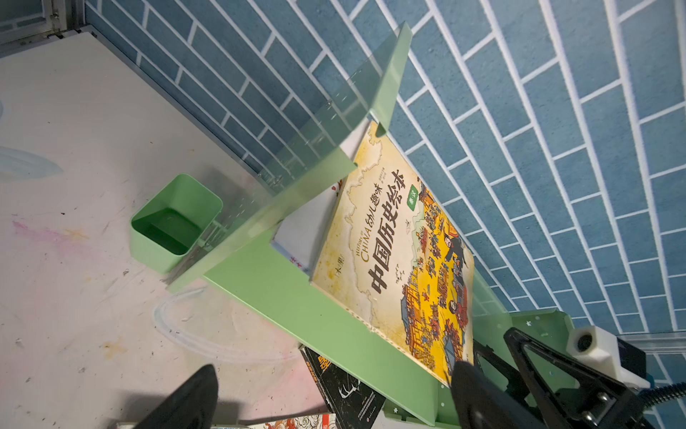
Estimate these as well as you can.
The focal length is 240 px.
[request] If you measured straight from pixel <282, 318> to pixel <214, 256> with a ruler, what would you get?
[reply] About 128 millimeters.
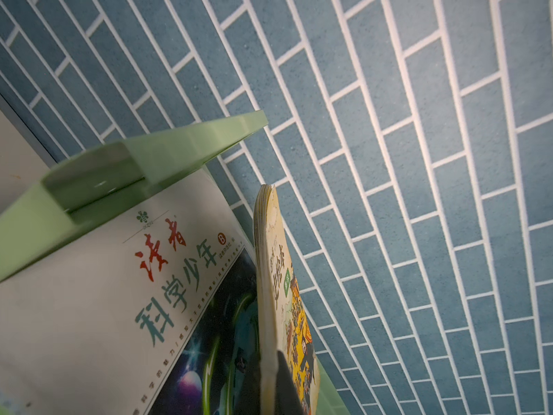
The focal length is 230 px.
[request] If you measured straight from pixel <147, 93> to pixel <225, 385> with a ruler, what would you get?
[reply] About 351 millimeters.
